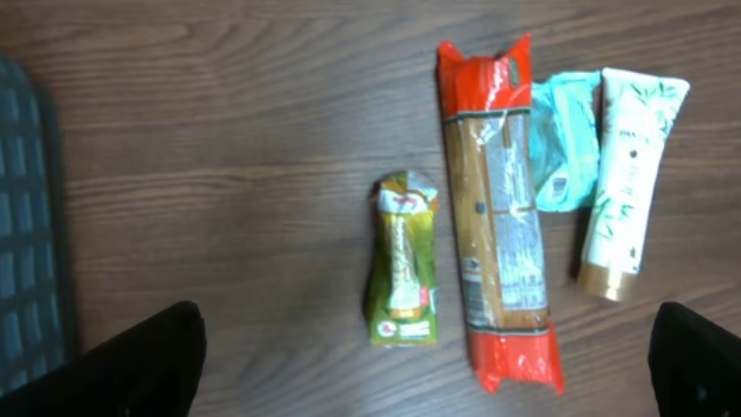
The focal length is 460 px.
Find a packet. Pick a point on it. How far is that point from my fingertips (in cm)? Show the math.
Where the fingertips would meet: pixel (415, 327), depth ≈ 9.5 cm
Packet: pixel (484, 83), depth ≈ 36.8 cm
Ahead = object depth - fingertip depth = 36.8 - 9.5 = 27.3 cm
Right of the fingertips ≈ 5.3 cm
Down from the fingertips ≈ -10.1 cm
Total distance = √(ahead² + right² + down²) = √(27.3² + 5.3² + (-10.1)²) = 29.6 cm
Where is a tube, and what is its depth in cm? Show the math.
Location: (643, 97)
Opposite edges: (618, 299), (646, 74)
Size in pixels = √((646 - 618)² + (299 - 74)²) = 227 px
True size ≈ 20.6 cm
Depth = focal length × true size / size in pixels = 460 × 20.6 / 227 = 41.7 cm
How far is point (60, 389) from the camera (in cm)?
6.1
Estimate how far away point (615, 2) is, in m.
0.442
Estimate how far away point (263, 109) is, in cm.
38.8
